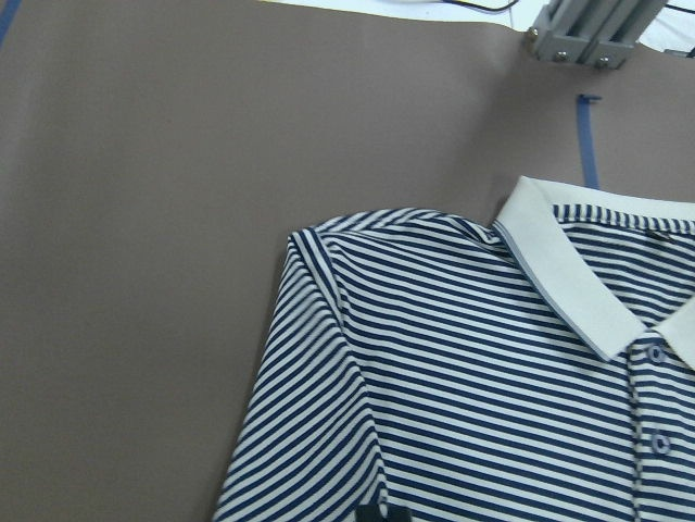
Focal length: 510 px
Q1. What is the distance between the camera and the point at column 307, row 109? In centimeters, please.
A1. About 33.3 centimeters

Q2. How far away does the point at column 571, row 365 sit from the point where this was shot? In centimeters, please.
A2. About 28.1 centimeters

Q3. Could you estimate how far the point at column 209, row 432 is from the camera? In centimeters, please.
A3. About 24.7 centimeters

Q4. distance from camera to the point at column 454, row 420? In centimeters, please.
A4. About 26.1 centimeters

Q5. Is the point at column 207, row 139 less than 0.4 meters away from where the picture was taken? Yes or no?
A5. Yes

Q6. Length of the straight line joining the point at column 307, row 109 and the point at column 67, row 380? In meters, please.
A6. About 0.212 meters

